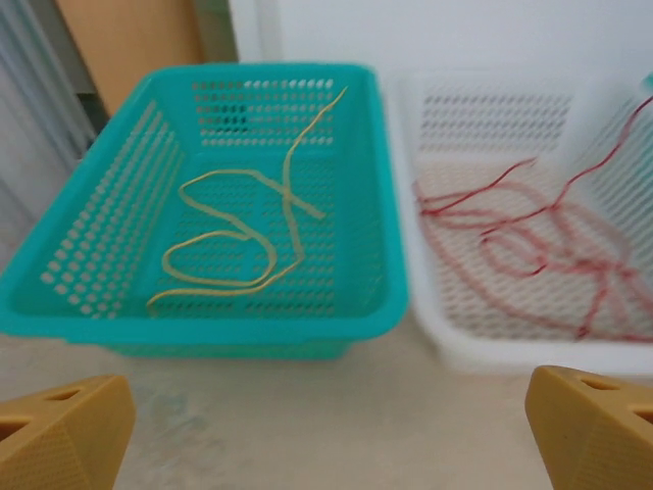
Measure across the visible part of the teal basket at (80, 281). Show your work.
Real span ~ 26.1 cm
Edge pixels: (48, 211), (395, 211)
Span in the image = 395 - 48 = 347 px
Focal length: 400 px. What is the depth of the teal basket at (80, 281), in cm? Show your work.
Depth = focal length * real span / span in the image = 400 * 26.1 / 347 = 30.1 cm
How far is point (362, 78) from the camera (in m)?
0.45
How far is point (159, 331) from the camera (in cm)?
22.7
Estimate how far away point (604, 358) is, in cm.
21.0
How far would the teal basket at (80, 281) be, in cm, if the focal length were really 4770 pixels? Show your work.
Depth = focal length * real span / span in the image = 4770 * 26.1 / 347 = 358.8 cm
